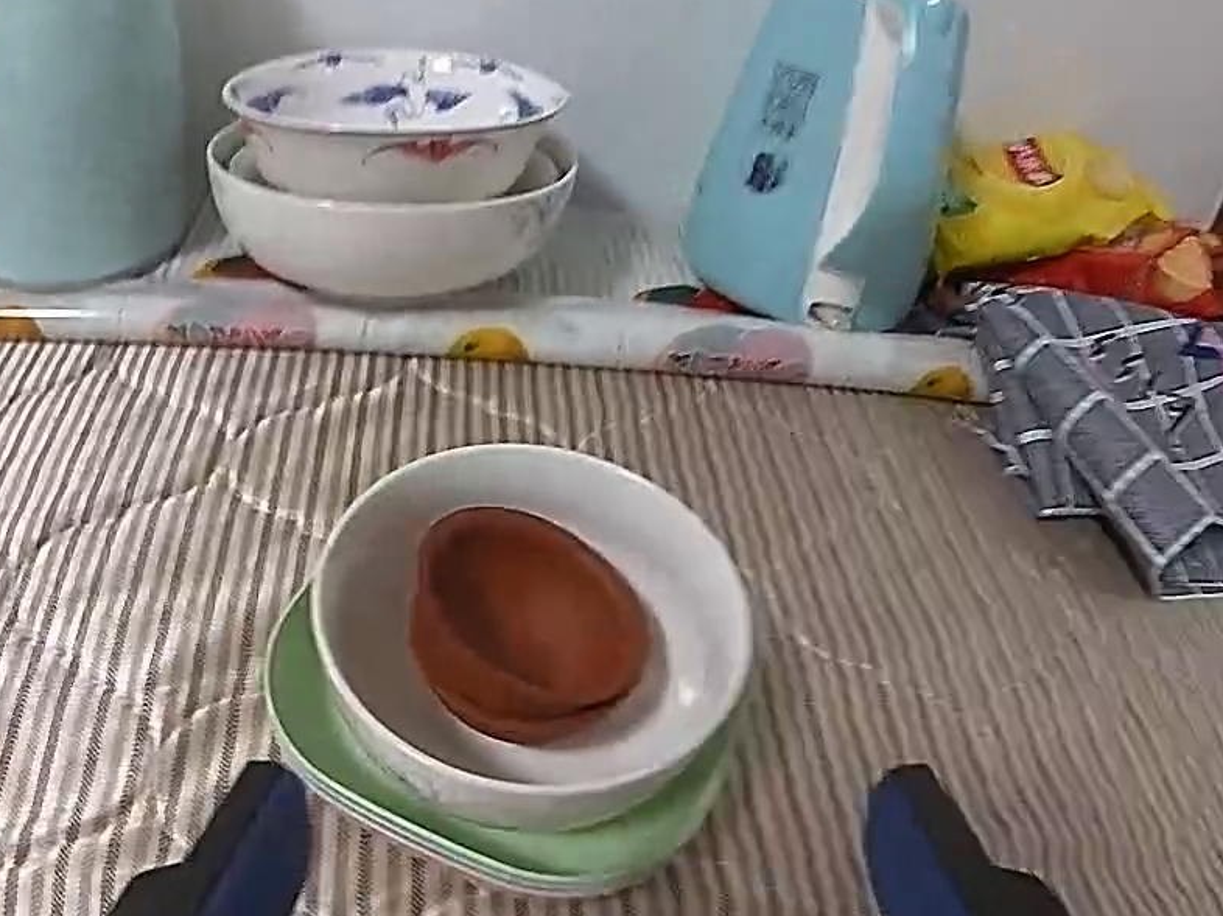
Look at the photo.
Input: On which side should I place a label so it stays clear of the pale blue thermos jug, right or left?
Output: Right
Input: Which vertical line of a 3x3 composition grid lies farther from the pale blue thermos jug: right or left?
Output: Right
